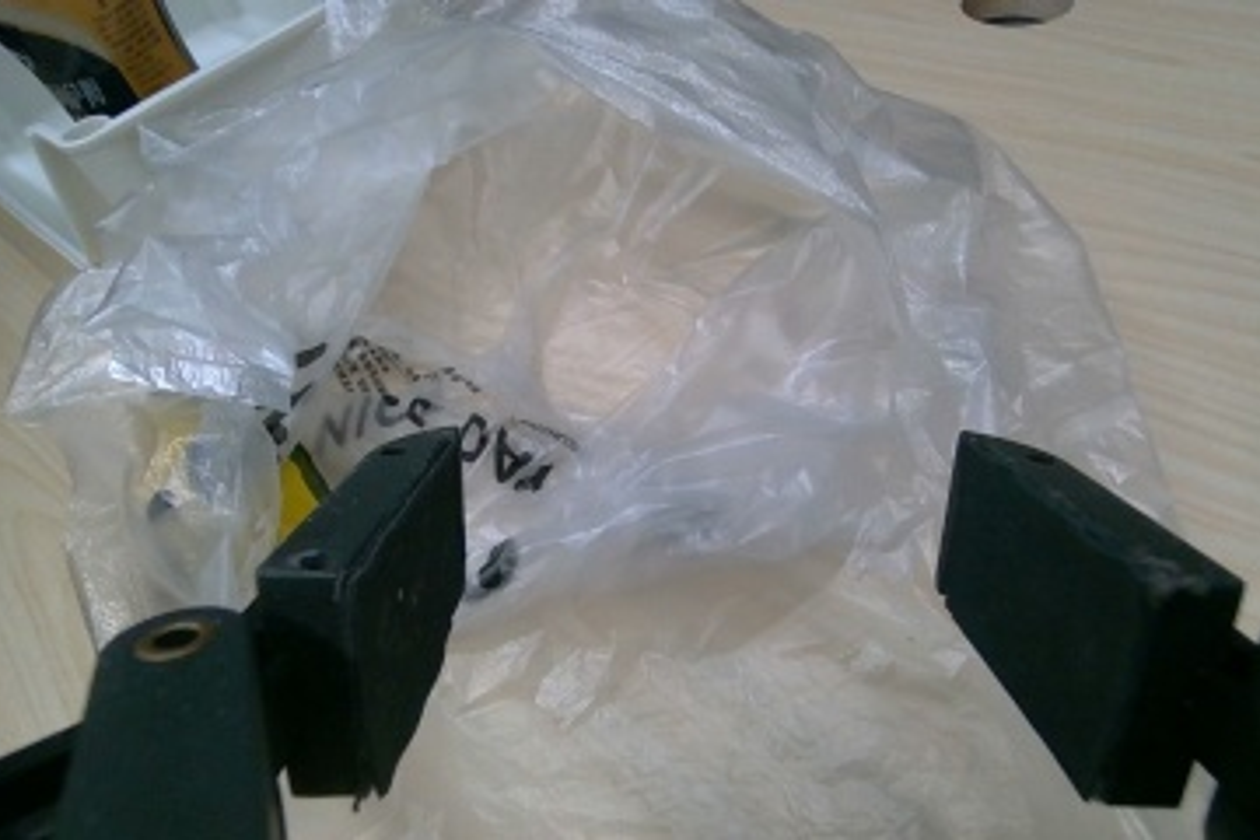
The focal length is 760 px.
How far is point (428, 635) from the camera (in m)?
0.088
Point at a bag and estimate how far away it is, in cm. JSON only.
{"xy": [677, 264], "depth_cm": 27.9}
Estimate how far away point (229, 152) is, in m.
0.215
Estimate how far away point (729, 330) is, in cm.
23.4
